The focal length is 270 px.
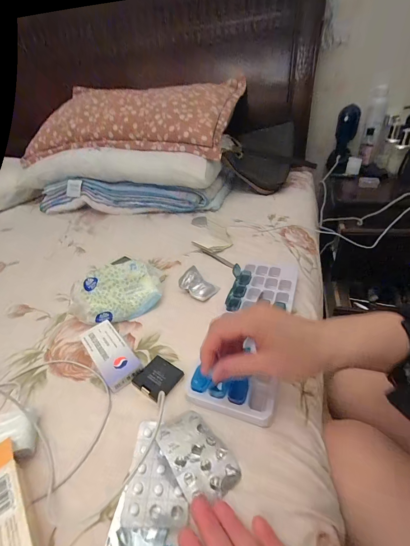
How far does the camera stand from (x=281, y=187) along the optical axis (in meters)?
0.81

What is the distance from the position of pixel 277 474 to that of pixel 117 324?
0.953 ft

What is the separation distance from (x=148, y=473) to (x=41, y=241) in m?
0.66

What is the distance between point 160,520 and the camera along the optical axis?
8.66 inches

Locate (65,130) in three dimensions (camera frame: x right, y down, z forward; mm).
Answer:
(-462, -471, 882)

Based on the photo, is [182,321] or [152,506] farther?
[182,321]

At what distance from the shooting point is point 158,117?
0.78m

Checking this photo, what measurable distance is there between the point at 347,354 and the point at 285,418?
0.11m

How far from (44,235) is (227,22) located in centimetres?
93.4

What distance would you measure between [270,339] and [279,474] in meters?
0.13

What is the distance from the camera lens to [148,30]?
100.5 centimetres

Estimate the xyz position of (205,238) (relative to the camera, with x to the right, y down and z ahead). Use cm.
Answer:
(0.2, -8.2, 63.0)

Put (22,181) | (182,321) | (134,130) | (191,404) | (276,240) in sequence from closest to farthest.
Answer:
(191,404) < (182,321) < (276,240) < (134,130) < (22,181)

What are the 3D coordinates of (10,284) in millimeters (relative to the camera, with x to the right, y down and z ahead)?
(-405, 25, 556)

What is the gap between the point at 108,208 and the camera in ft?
2.66

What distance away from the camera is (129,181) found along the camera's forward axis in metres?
0.83

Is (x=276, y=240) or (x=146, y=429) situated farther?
(x=276, y=240)

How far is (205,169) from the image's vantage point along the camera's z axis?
0.73 metres

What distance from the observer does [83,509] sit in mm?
239

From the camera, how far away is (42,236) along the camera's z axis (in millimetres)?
737

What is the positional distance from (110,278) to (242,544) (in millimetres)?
383

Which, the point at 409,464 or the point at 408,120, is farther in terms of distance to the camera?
the point at 408,120

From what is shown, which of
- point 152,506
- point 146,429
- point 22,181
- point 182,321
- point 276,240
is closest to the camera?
point 152,506
